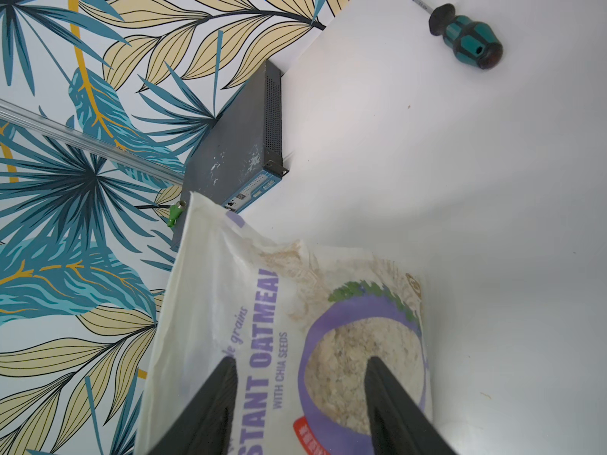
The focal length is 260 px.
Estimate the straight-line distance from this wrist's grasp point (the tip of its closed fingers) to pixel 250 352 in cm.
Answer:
3.7

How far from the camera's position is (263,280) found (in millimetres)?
137

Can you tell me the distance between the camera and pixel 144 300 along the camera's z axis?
0.745 metres

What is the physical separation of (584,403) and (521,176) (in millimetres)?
142

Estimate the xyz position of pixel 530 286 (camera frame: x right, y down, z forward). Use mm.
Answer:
(160, 38, 183)

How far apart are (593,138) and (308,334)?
23.0 cm

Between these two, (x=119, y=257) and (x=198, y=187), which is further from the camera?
(x=119, y=257)

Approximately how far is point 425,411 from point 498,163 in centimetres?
19.1

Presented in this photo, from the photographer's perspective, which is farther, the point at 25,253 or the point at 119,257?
the point at 119,257

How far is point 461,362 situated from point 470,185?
0.137m

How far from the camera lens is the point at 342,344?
0.503ft

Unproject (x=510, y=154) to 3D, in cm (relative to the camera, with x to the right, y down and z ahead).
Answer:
(17.0, -5.6, 21.3)

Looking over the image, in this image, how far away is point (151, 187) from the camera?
855 mm

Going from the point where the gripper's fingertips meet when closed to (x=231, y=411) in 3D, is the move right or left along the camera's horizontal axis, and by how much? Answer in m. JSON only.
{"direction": "left", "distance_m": 0.024}

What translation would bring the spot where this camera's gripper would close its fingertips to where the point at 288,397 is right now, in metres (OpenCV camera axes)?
(-0.007, 0.029, 0.032)

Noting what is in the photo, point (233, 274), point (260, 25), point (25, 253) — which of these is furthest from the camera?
point (25, 253)

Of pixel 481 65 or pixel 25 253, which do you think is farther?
pixel 25 253

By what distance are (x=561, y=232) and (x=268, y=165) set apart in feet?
1.205

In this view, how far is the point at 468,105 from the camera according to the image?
0.815 ft

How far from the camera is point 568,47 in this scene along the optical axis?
0.202 metres

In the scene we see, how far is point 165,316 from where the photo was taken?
0.109m

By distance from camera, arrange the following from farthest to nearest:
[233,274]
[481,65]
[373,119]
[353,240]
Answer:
[373,119], [353,240], [481,65], [233,274]

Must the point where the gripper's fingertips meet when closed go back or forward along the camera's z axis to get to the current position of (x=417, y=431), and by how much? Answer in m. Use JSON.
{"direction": "back", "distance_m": 0.033}

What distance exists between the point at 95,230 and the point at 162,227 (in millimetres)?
178

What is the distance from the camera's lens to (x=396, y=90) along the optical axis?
320 mm

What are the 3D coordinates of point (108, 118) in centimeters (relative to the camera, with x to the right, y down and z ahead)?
(-53.9, -28.1, 69.3)

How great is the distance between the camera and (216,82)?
0.615 m
